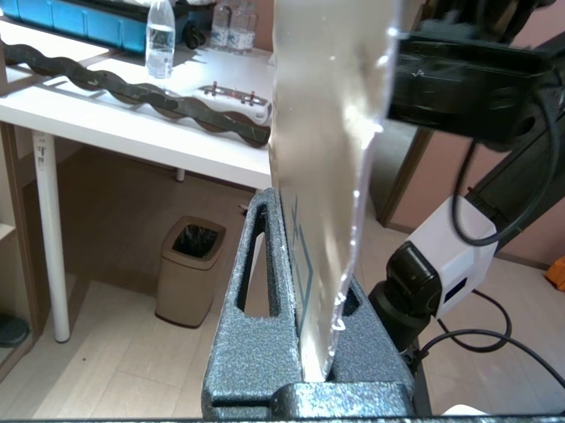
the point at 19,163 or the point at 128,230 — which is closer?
the point at 19,163

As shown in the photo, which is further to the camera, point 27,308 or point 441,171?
point 441,171

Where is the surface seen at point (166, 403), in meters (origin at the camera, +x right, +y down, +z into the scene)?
(-0.308, 0.510, 0.967)

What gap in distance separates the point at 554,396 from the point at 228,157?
5.188 ft

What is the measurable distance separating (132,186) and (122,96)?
107.8cm

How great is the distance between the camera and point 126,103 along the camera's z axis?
722 millimetres

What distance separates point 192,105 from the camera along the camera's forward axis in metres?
0.711

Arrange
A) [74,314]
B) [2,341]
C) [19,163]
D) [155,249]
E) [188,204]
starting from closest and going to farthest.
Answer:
1. [19,163]
2. [2,341]
3. [74,314]
4. [155,249]
5. [188,204]

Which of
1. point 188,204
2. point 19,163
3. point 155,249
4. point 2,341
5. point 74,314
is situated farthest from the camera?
point 188,204

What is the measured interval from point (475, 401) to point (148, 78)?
1.447m

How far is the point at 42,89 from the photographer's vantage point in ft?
2.336

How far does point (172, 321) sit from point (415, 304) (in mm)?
891

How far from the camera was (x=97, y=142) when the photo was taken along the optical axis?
64.6 centimetres

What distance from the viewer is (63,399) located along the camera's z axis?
2.904 ft

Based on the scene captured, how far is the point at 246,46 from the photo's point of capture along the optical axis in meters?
1.398

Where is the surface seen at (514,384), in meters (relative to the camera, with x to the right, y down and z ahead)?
(0.848, 0.640, 1.462)

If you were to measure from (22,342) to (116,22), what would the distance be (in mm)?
859

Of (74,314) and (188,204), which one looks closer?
(74,314)

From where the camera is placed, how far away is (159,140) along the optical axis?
66.0 cm

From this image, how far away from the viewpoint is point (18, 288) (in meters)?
0.870

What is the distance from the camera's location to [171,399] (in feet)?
3.228

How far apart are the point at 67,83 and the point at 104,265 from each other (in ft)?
2.330

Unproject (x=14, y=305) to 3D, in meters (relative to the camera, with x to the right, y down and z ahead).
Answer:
(-0.687, 0.242, 0.904)
